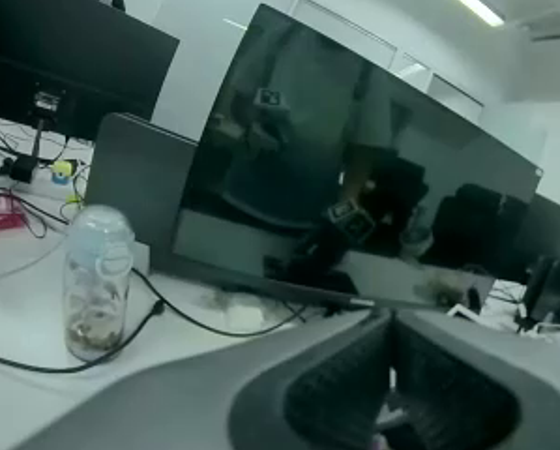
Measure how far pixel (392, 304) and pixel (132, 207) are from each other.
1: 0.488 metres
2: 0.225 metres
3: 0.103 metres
1: 0.488 metres
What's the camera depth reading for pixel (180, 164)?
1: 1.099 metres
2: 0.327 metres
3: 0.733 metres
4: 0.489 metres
4: 0.489 metres
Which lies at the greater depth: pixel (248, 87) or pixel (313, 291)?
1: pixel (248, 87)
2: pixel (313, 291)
2: pixel (313, 291)
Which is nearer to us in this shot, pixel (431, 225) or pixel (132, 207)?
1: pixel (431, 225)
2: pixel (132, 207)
1: pixel (431, 225)
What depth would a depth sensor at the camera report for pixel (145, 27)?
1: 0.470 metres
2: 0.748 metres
2: 0.748 metres
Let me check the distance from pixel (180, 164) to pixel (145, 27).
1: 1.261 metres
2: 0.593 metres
2: 0.593 metres
